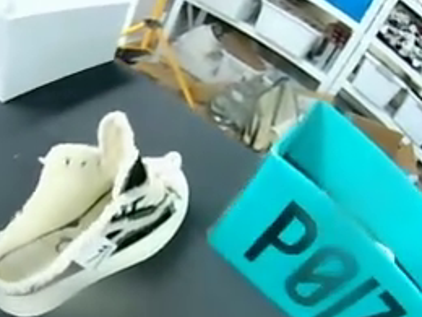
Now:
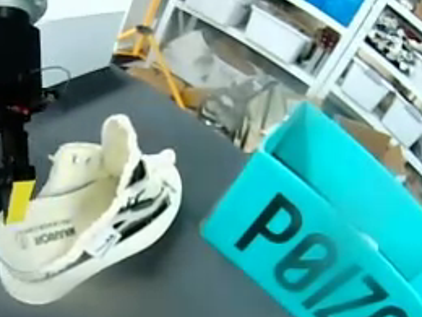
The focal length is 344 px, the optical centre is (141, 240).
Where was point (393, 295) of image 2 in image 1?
[410, 311]
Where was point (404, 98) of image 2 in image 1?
[416, 95]
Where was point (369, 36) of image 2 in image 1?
[381, 32]
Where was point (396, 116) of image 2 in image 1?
[408, 113]
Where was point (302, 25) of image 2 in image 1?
[314, 20]
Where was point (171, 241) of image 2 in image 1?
[175, 251]
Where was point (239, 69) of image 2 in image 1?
[249, 64]
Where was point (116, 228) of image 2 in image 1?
[110, 238]
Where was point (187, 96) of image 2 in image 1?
[196, 92]
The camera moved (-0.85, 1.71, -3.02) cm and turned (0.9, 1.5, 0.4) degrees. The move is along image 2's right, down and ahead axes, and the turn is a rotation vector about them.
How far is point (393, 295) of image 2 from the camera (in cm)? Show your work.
Match in image 1: (410, 311)
Lens distortion: too large to triangulate
Depth by eye ≈ 31.3 cm
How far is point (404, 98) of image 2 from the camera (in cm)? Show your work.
Match in image 1: (416, 95)
Lens distortion: too large to triangulate
Depth by eye ≈ 148.9 cm
